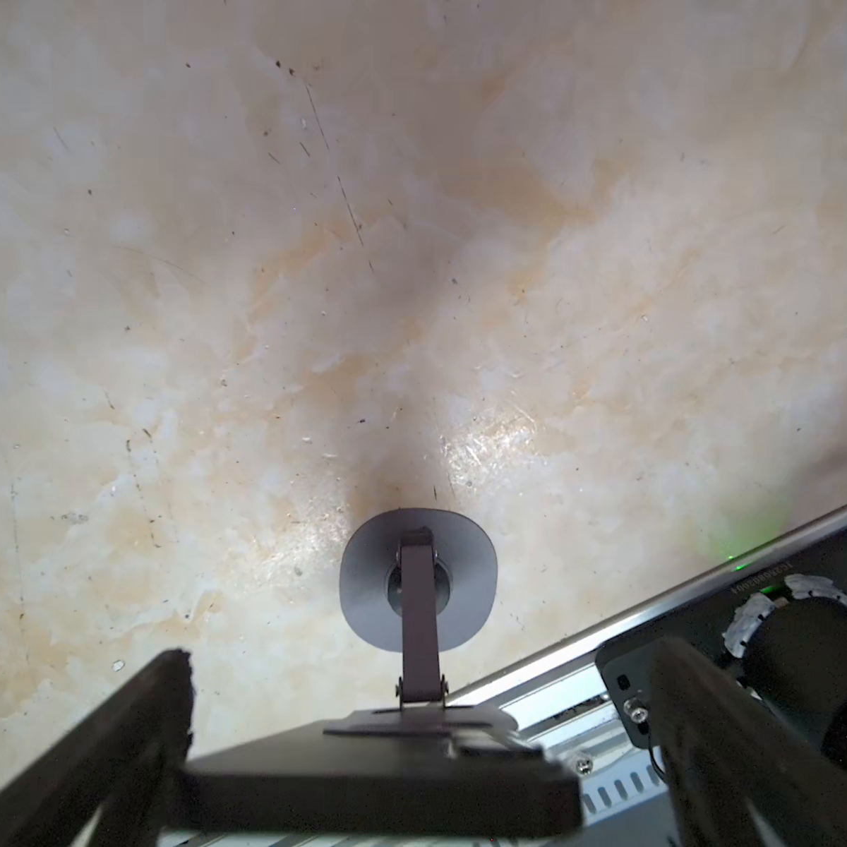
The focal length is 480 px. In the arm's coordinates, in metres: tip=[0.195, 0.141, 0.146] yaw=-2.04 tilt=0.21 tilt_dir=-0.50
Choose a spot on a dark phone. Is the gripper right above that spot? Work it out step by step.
Dark phone: at (381, 788)
Where the gripper would land: (418, 684)
Error right in the image ≈ -0.005 m
Error up in the image ≈ 0.002 m
Image right, in the arm's axes = (cos(yaw), sin(yaw)) = (cos(-2.04), sin(-2.04)) = (-0.452, -0.892)
Image up, in the arm's axes = (-sin(yaw), cos(yaw)) = (0.892, -0.452)
Move = error right * image right + error up * image up = -0.005 * (-0.452, -0.892) + 0.002 * (0.892, -0.452) = (0.004, 0.004) m
New position = tip + move = (0.195, 0.141) + (0.004, 0.004) = (0.199, 0.145) m
Distance to move = sqrt(0.004^2 + 0.004^2) = 0.006 m
Lined up (within 0.02 m)? 0.006 < 0.02, so yes
